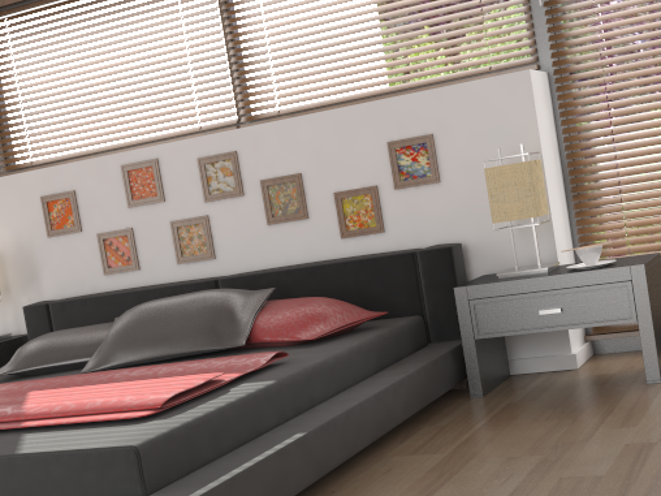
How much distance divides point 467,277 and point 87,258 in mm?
1876

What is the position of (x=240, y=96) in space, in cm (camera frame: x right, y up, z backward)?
(-42, 70, -540)

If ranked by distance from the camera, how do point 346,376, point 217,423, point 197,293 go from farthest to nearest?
point 197,293
point 346,376
point 217,423

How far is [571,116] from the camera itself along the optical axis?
15.9 ft

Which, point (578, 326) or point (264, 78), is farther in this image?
point (264, 78)

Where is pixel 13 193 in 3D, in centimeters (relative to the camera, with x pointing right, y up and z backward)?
(-155, 27, -563)

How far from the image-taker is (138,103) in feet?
18.5

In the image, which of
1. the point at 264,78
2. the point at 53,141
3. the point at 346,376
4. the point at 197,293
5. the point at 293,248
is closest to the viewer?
the point at 346,376

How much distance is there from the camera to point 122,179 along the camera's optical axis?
5358mm

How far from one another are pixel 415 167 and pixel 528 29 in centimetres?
76

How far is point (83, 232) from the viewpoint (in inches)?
216

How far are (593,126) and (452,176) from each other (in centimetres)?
62

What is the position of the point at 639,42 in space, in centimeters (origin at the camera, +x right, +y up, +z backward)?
(125, 83, -472)

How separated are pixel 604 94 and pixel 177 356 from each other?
80.7 inches

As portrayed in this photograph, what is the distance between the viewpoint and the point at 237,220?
16.9ft

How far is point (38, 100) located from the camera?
5.93 m

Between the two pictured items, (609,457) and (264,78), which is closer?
(609,457)

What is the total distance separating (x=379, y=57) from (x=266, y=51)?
1.83 ft

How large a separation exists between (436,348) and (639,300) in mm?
822

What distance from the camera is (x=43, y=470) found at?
2.83m

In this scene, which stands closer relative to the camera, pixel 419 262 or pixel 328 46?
pixel 419 262

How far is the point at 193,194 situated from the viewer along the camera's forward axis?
5231 millimetres

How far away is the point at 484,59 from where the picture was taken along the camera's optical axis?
4933 mm
